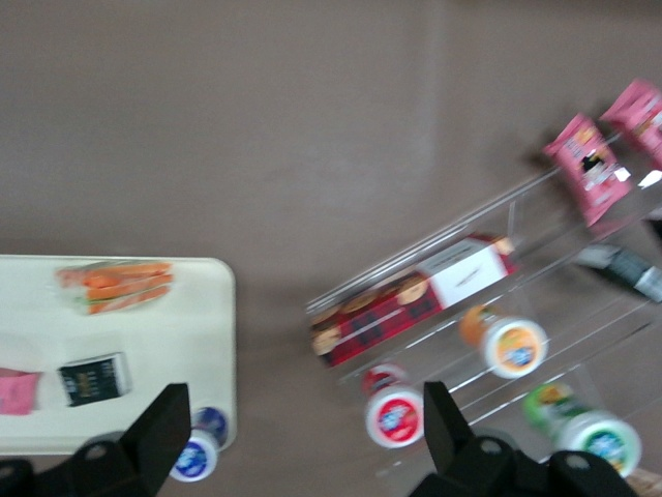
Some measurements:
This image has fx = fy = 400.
### What is the true 3D distance from pixel (498,471) to pixel (298,329)? Roughly is fine.
The segment joining pixel (498,471) and pixel (298,329) has a length of 47 centimetres.

### Say how far pixel (412,295) is from pixel (155,218). Roughly is fine.
The direct distance between pixel (412,295) and pixel (155,218) works out to 34 centimetres.

### Which one is deeper in the image, pixel (498,471) or pixel (22,446)?
From the camera's viewpoint, the farther of pixel (22,446) and pixel (498,471) is pixel (22,446).

### between pixel (412,295) and pixel (618,456) which is further from camera
Of the pair pixel (412,295) and pixel (618,456), the one farther out is pixel (412,295).

### How far from the camera would you say pixel (155,218) is? Roughly is fine.
Measured from the camera, pixel (155,218) is 52 centimetres away.

### If I'm looking through this camera, how far away is pixel (298,329)? Roughly is fine.
From where the picture was taken, pixel (298,329) is about 54 centimetres away.

### what is distance of pixel (294,201) to the camera
Roughly is fine.
From the lens, pixel (294,201) is about 53 centimetres away.

### Measure pixel (618,456) to pixel (294,201), straight line. Roughly is fine.
Pixel (618,456) and pixel (294,201) are 42 centimetres apart.

